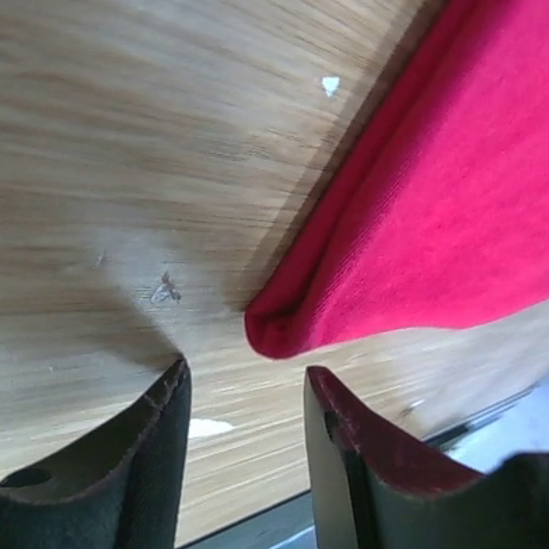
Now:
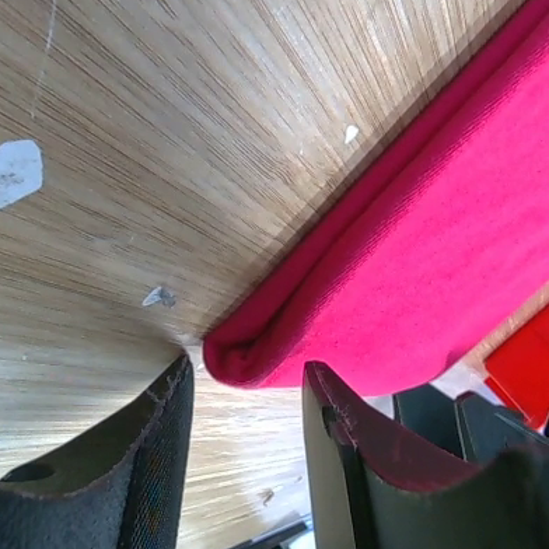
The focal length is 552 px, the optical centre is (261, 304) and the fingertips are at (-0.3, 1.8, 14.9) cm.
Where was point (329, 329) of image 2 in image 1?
[380, 281]
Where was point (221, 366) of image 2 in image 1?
[261, 338]
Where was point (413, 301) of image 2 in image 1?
[497, 226]
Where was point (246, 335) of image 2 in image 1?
[280, 305]
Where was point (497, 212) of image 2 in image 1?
out of view
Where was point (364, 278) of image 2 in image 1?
[407, 223]
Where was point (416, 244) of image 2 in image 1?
[473, 172]
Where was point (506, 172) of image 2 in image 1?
out of view
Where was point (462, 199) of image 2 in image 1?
[528, 107]
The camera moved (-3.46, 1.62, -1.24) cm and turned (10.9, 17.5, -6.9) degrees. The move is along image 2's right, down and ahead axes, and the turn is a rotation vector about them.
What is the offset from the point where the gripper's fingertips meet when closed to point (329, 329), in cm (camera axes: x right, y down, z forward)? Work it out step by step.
In image 1: (380, 281)
Lens distortion: small
With the camera's turn undone = (380, 281) rotated by (-10.9, -17.5, 6.9) degrees = (205, 391)
Disparity in x = 205 - 329 = -124 px
Pixels from centre = 205 - 261 = -56 px
Depth = (focal length * move right - pixels from centre * move ahead) / disparity = (552 * (-3.46) - (-56) * (-1.24)) / (-124) = (-1909.92 - 69.44) / (-124) = -1979.36 / (-124) = 16.0 cm
Right of the camera = (x - centre x) * depth / focal length = (329 - 261) * 16.0 / 552 = 2.0 cm
Down from the camera = (y - centre y) * depth / focal length = (329 - 304) * 16.0 / 552 = 0.7 cm
From the fingertips = (right, down, depth) - fingertips = (2.0, 0.7, 16.0) - (-0.3, 1.8, 14.9) = (2.3, -1.1, 1.1) cm
Between the fingers? maybe
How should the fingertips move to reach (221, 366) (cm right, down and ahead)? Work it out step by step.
In image 1: (261, 338)
Lens distortion: small
With the camera's turn undone = (261, 338) rotated by (-10.9, -17.5, 6.9) degrees = (73, 440)
Disparity in x = 73 - 221 = -148 px
Pixels from centre = 73 - 261 = -188 px
Depth = (focal length * move right - pixels from centre * move ahead) / disparity = (552 * (-3.46) - (-188) * (-1.24)) / (-148) = (-1909.92 - 233.12) / (-148) = -2143.04 / (-148) = 14.5 cm
Right of the camera = (x - centre x) * depth / focal length = (221 - 261) * 14.5 / 552 = -1.1 cm
Down from the camera = (y - centre y) * depth / focal length = (366 - 304) * 14.5 / 552 = 1.6 cm
From the fingertips = (right, down, depth) - fingertips = (-1.1, 1.6, 14.5) - (-0.3, 1.8, 14.9) = (-0.8, -0.2, -0.4) cm
Between the fingers? yes
